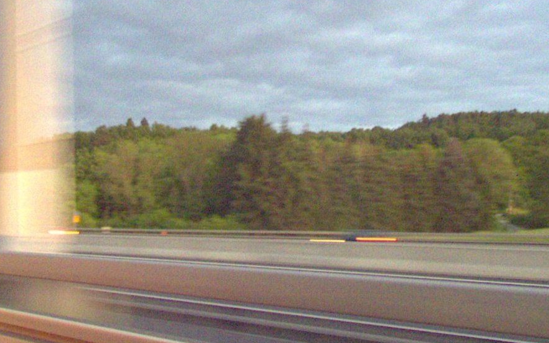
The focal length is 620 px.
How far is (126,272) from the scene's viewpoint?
832cm

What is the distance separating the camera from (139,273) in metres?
8.20

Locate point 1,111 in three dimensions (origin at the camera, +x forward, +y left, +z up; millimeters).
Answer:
(7493, 3394, 720)

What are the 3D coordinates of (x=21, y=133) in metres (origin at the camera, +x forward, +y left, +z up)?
(7.23, 3.04, 0.44)

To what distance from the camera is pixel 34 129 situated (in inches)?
291

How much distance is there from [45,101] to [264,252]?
52.8ft

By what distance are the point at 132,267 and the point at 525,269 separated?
12800 mm

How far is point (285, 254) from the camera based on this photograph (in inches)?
883

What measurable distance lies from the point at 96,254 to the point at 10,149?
22648 millimetres

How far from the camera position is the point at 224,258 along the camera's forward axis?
78.8ft

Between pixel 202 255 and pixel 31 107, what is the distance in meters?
17.9

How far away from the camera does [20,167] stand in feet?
23.6

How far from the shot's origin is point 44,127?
24.8 feet

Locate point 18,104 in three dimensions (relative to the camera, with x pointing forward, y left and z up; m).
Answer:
(7.26, 3.08, 0.78)

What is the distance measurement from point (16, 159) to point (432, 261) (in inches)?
571

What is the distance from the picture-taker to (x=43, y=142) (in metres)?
7.47

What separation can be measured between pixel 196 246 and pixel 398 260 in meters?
8.97

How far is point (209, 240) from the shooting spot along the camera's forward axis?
1110 inches
